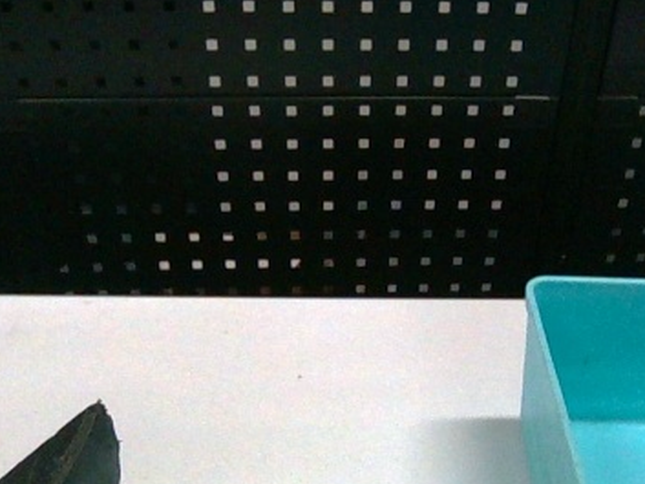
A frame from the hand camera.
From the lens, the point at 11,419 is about 0.47 m away.
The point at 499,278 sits 0.86 m from the camera.
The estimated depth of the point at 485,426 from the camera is 0.45 m.
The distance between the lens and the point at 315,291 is 0.86 m.
